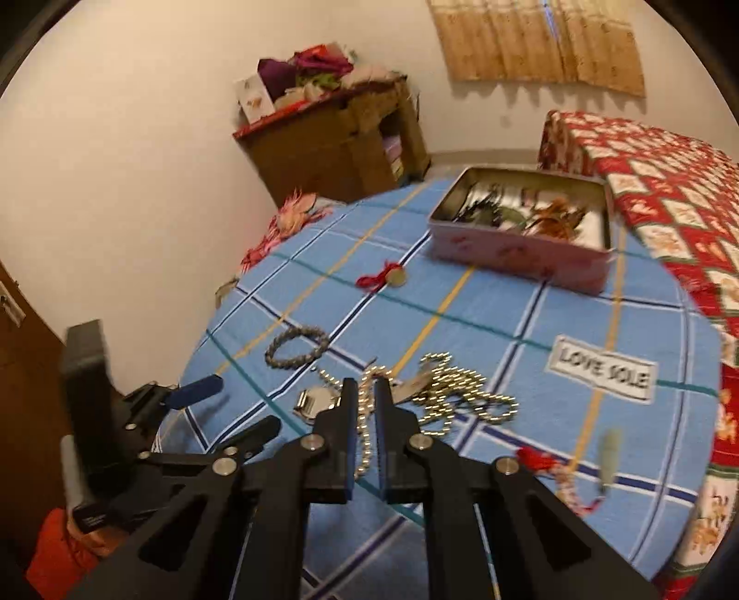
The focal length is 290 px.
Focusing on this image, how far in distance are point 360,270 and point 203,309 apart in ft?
3.568

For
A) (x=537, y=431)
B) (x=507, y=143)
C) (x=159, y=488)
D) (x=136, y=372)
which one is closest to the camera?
(x=159, y=488)

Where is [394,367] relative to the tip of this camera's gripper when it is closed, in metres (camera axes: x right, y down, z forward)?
(0.027, 0.007, 0.103)

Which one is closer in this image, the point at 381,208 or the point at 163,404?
the point at 163,404

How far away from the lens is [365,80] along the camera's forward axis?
3.651 ft

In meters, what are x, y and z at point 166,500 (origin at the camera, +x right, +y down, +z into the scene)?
(-0.100, 0.096, 0.097)

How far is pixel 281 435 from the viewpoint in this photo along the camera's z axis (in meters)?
0.212

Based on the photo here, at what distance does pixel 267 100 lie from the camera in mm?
1006

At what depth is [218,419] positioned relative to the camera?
0.237 meters

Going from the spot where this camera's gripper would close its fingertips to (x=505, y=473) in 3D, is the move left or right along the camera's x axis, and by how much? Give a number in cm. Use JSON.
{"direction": "right", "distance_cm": 3.8}

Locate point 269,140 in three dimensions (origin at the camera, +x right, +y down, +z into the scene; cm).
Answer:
(-43.4, -83.7, 111.6)

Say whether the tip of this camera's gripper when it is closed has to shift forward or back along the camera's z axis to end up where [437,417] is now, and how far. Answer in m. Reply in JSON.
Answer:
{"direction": "forward", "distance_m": 0.058}

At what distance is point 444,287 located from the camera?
27.5 cm

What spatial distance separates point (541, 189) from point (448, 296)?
0.218 m

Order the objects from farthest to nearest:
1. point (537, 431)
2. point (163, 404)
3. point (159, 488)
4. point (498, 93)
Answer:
1. point (498, 93)
2. point (163, 404)
3. point (537, 431)
4. point (159, 488)

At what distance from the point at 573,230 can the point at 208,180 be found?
136.2cm

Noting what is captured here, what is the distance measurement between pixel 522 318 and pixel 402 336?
109 mm

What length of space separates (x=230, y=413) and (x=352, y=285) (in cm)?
19.2

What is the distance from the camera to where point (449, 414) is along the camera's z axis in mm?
185

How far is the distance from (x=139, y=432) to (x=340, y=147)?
1.215 meters

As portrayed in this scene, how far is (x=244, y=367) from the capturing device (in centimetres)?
28.2

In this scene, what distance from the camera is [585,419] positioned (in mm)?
139

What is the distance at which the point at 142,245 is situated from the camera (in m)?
0.852

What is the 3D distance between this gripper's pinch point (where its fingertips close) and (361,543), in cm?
10.5

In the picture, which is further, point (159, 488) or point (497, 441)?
point (497, 441)

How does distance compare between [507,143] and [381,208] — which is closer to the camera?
[381,208]

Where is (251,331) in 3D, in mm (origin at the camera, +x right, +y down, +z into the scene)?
(-130, 19, 320)
